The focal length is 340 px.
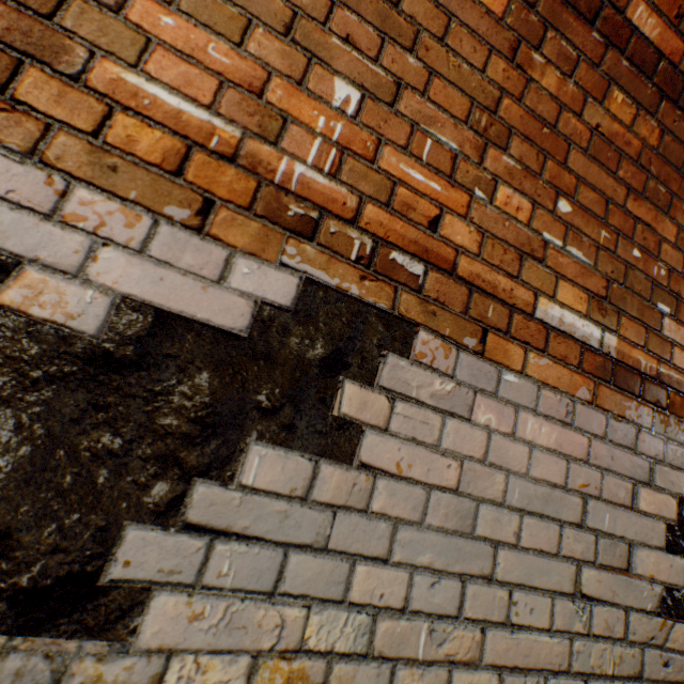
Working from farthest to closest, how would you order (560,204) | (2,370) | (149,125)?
(560,204), (149,125), (2,370)

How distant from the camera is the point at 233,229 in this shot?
0.76 metres

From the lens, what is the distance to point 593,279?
1.18m

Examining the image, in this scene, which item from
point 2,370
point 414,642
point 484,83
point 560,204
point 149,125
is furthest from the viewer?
point 560,204

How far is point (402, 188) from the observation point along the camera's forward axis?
3.06 ft

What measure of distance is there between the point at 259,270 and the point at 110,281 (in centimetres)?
28

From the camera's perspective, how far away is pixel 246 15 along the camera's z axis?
2.68 feet

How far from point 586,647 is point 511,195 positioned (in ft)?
4.36

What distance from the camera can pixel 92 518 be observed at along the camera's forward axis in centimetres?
59

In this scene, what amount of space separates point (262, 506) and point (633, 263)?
1.49 m

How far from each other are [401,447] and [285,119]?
84cm

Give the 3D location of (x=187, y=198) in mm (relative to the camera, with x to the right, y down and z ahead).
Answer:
(-329, -306, 729)

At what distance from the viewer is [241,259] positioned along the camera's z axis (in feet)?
2.47

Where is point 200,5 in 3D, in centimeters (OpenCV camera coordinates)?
(-32, -77, 78)

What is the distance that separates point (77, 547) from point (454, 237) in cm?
108

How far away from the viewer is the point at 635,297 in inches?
49.4

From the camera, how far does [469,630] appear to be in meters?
0.83

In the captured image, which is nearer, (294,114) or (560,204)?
(294,114)

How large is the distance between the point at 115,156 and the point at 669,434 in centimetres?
187

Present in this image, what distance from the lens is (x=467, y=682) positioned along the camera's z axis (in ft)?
2.65

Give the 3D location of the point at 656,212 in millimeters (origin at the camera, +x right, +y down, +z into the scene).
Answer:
(1213, -501, 1318)

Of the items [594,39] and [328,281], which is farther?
[594,39]

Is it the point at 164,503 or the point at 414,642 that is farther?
the point at 414,642
